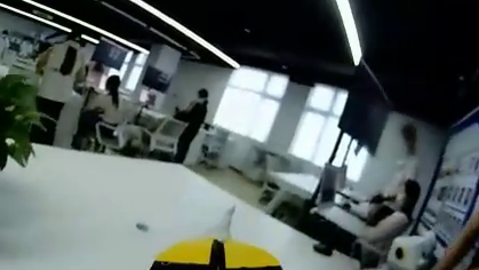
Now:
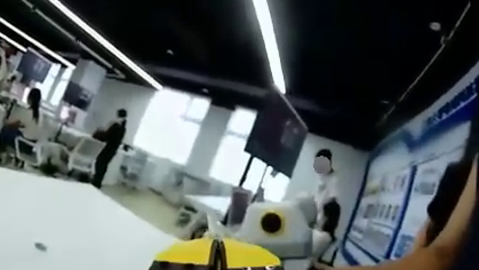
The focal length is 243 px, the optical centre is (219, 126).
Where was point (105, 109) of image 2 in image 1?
[185, 90]
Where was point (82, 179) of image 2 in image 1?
[165, 158]
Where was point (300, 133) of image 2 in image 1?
[383, 110]
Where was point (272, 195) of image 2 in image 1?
[352, 173]
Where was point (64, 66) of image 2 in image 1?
[138, 52]
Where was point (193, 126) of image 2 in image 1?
[273, 103]
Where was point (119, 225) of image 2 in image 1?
[213, 203]
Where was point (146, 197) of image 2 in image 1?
[228, 175]
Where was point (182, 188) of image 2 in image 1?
[265, 165]
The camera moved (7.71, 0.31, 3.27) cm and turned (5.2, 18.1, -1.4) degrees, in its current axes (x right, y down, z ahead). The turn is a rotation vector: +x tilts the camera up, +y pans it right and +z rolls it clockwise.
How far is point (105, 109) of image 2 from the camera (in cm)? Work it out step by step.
Same point in image 1: (185, 90)
Lens distortion: too large to triangulate
Depth by eye: about 589.4 cm
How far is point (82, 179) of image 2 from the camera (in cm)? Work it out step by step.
Same point in image 1: (165, 158)
Lens distortion: too large to triangulate
Depth by eye: about 321.2 cm
